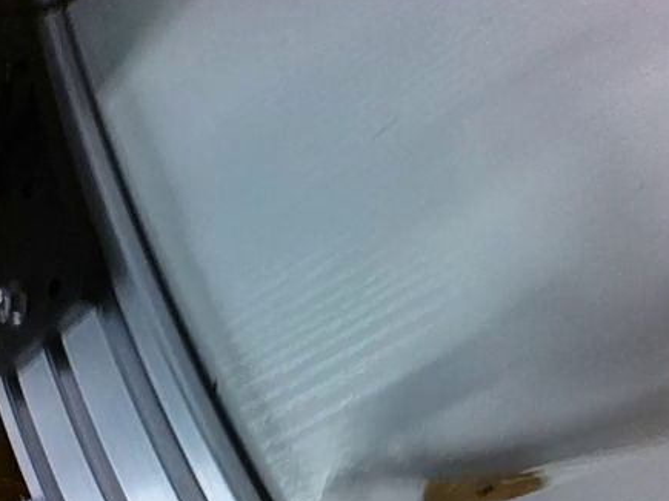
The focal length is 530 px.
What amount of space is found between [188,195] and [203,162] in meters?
0.012

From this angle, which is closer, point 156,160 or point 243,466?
point 243,466

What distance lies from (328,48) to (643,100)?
96 millimetres

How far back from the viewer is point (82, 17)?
20.6 cm

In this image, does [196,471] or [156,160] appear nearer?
[196,471]

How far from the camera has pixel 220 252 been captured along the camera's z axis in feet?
0.526

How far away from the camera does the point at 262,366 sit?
150 mm

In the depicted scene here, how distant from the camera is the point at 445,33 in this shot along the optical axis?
0.485ft

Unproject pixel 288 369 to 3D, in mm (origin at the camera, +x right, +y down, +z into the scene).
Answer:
(-13, 34, 147)

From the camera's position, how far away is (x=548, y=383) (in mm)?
124

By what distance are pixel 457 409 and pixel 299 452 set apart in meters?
0.047

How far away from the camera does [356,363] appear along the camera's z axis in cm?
14.1

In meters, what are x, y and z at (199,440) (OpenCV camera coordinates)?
(-0.040, 0.055, 0.144)

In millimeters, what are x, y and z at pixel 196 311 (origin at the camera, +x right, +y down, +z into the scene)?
(-43, 19, 160)

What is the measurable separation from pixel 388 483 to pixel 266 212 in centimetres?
8.5

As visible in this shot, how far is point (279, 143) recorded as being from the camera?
0.524ft

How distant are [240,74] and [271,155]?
0.111 ft

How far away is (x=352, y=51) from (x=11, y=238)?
5.34 inches

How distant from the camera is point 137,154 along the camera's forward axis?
0.586 ft

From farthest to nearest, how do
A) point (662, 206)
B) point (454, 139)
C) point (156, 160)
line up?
point (156, 160) → point (454, 139) → point (662, 206)

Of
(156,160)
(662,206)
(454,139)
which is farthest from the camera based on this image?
(156,160)

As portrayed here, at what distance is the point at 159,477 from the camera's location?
146mm
